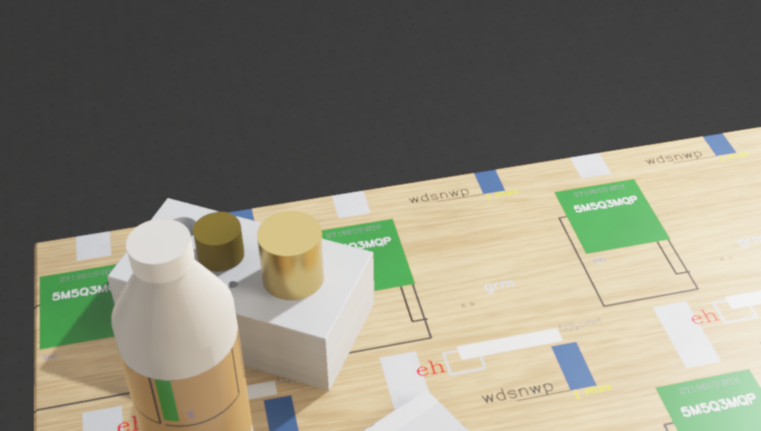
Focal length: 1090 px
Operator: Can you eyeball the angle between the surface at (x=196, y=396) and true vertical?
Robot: ~0 degrees
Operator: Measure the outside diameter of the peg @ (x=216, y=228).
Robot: ~2.9 cm
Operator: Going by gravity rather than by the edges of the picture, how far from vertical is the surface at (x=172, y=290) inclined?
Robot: ~28 degrees
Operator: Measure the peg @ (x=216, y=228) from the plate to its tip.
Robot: ~2.3 cm
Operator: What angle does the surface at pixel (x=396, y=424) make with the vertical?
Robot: ~90 degrees
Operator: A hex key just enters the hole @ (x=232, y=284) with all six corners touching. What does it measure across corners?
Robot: ~0.6 cm
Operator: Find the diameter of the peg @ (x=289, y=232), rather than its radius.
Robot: ~3.7 cm
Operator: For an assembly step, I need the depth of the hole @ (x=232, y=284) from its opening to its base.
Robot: ~0.6 cm
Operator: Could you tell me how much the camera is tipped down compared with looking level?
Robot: ~43 degrees
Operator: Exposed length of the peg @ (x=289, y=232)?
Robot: ~3.7 cm
